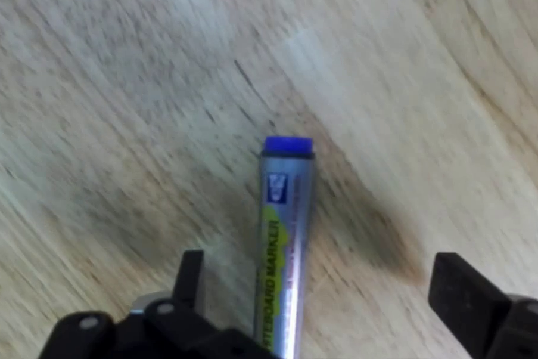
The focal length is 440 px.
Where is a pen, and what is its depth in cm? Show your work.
Position in the image: (286, 238)
Opposite edges: (259, 250), (306, 251)
Apparent size = sqrt((306 - 259)**2 + (251 - 250)**2) = 47 px
Physical size ~ 1.7 cm
Depth = focal length * physical size / apparent size = 440 * 1.7 / 47 = 15.9 cm
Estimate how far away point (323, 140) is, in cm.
16.1
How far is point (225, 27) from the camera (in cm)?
15.5
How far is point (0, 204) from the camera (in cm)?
16.8
